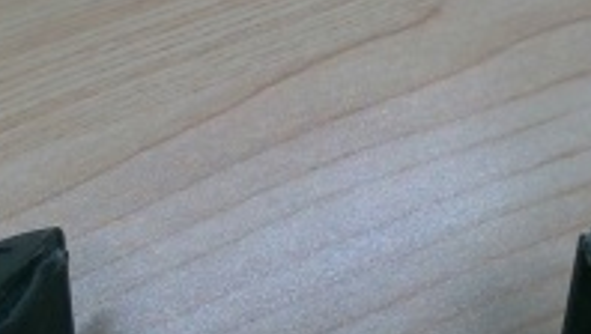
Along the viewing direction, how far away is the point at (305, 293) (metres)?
around 0.112 m
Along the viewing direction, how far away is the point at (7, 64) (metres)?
around 0.134 m
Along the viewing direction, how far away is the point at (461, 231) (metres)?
around 0.120 m
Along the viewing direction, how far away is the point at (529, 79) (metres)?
around 0.140 m
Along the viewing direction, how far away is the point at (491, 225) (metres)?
around 0.121 m
